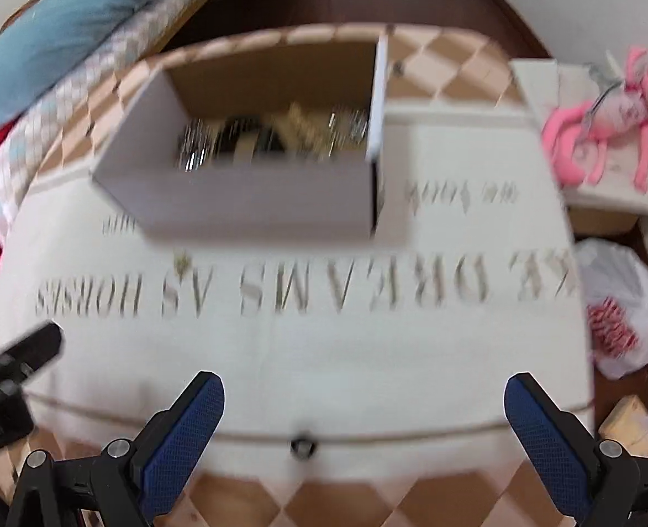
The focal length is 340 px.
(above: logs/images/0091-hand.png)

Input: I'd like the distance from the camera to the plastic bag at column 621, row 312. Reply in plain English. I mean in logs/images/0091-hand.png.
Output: 39.8 centimetres from the camera.
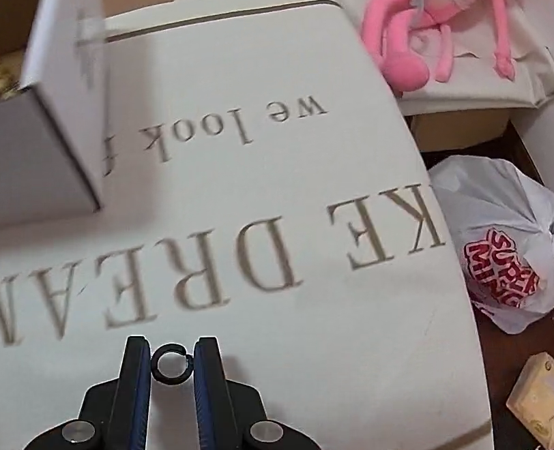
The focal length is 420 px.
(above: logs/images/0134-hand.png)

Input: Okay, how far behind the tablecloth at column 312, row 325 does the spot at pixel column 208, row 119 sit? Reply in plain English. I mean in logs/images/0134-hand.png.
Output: Just about 3.4 centimetres.
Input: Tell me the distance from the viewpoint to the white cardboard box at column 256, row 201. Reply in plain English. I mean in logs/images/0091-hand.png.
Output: Close to 18.9 centimetres.
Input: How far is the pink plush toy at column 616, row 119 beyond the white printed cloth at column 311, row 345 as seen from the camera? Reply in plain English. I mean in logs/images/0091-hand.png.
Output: That's about 27.1 centimetres.
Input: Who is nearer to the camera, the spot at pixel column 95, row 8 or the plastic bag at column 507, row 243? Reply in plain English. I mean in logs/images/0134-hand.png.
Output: That's the spot at pixel column 95, row 8.
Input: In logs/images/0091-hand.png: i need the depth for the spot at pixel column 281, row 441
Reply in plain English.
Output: Depth: 16.6 centimetres.
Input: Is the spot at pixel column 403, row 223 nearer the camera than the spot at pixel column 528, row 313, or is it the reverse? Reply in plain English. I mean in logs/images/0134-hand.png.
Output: Looks like the spot at pixel column 403, row 223.
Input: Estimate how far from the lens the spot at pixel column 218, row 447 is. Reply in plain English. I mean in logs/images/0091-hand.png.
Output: 16.8 centimetres from the camera.
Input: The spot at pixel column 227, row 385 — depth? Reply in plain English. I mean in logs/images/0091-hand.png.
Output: It's about 18.2 centimetres away.
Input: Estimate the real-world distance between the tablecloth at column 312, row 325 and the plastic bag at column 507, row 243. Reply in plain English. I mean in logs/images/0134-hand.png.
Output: ~45.0 centimetres
